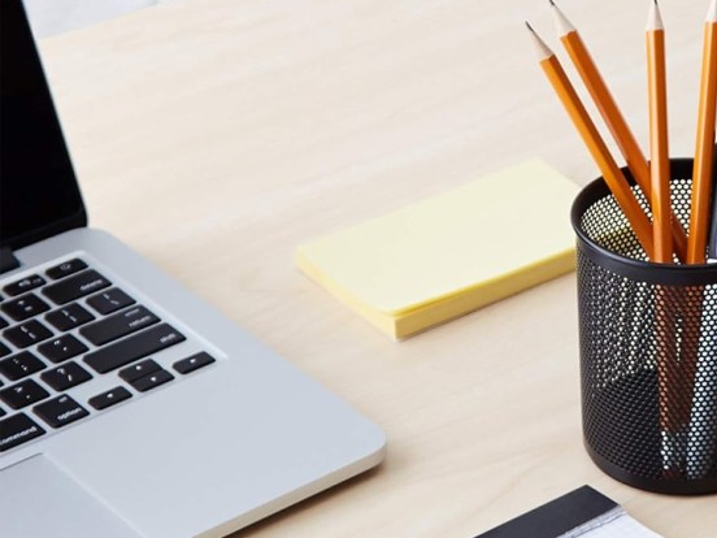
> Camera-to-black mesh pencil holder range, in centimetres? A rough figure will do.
Around 86 centimetres
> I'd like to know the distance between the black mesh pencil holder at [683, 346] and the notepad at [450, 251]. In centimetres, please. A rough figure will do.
Around 19 centimetres
